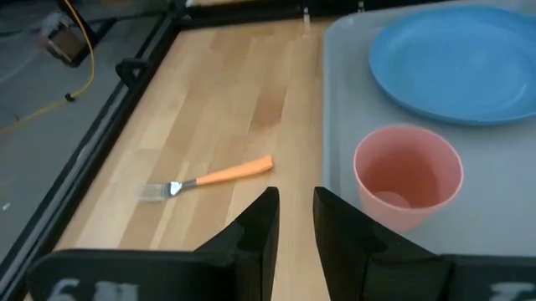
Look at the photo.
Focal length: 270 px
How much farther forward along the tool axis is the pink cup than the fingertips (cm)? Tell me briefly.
Close to 15.2 centimeters.
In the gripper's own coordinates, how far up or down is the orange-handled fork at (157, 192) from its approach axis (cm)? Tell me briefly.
It's 13.5 centimeters down in the gripper's frame.
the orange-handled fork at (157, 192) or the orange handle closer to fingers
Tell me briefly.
My pick is the orange handle.
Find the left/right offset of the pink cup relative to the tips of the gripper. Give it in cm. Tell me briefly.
Best guess: 12.7 centimeters right.
